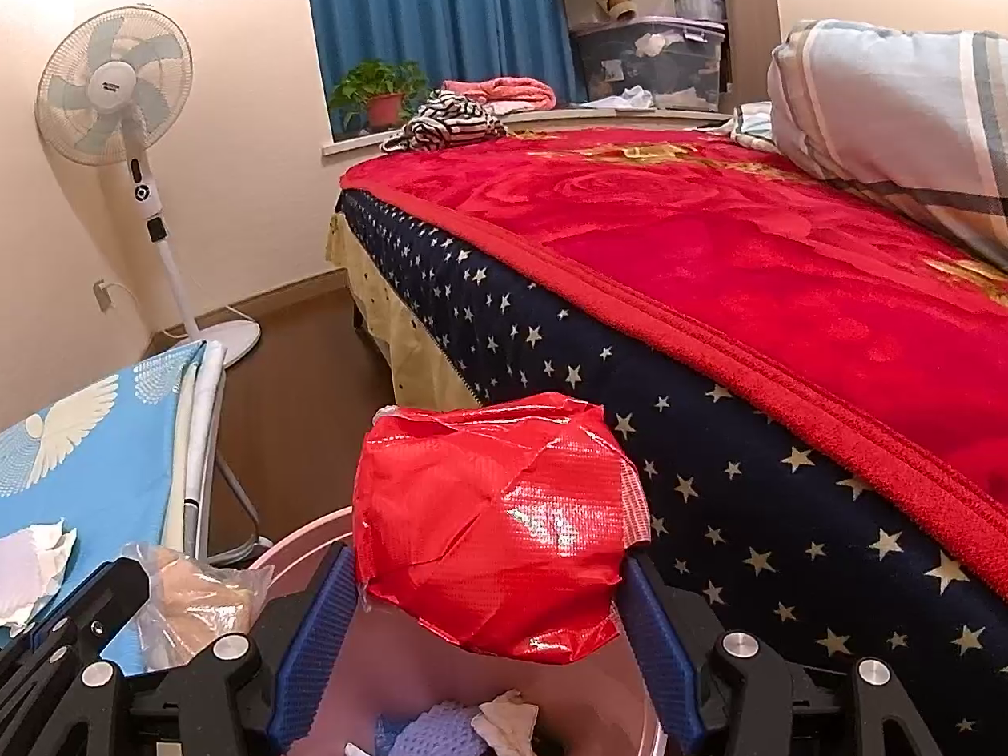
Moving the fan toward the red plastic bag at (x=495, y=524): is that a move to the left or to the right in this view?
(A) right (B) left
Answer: (A) right
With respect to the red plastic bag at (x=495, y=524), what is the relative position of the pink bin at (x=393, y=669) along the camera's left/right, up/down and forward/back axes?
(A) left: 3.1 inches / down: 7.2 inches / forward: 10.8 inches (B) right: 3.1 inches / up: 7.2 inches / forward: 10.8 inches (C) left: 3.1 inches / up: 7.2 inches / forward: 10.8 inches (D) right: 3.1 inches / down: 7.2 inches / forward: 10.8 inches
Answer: (A) left: 3.1 inches / down: 7.2 inches / forward: 10.8 inches
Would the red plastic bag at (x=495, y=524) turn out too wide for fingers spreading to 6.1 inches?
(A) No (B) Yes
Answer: (A) No
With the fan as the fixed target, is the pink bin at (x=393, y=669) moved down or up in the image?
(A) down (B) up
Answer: (B) up
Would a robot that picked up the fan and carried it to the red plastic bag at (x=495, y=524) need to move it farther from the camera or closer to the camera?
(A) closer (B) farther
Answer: (A) closer
